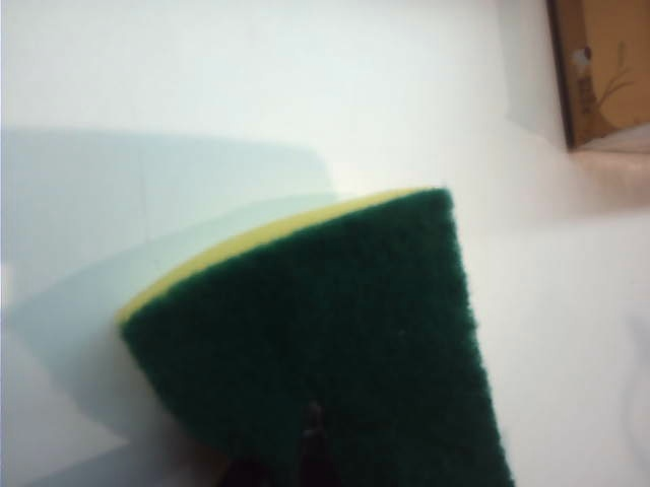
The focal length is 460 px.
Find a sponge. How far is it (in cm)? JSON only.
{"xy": [335, 306], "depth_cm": 8.9}
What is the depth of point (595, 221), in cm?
17.6
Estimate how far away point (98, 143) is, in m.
0.10
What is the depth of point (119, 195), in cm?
9.6
